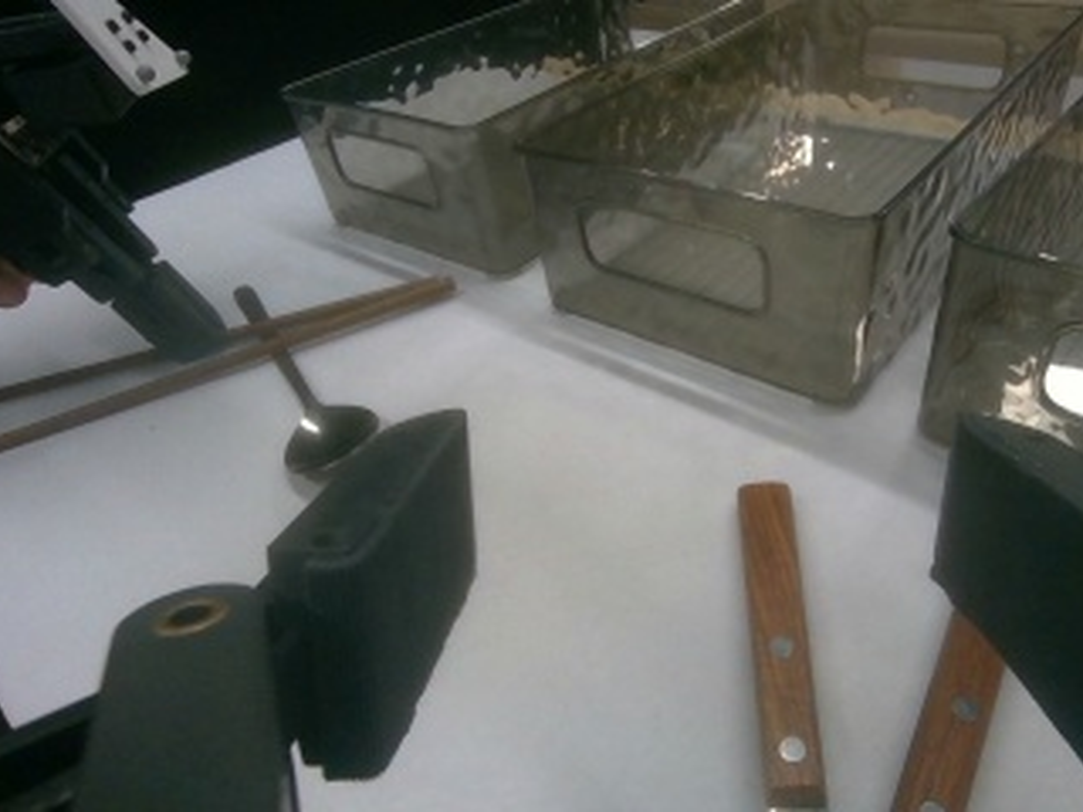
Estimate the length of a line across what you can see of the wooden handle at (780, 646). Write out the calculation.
Physical size ≈ 1.4 cm
Edge pixels: (752, 649), (805, 644)
Apparent size = √((805 - 752)² + (649 - 644)²) = 53 px
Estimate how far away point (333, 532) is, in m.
0.067
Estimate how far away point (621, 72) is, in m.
0.376
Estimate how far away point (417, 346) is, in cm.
32.9
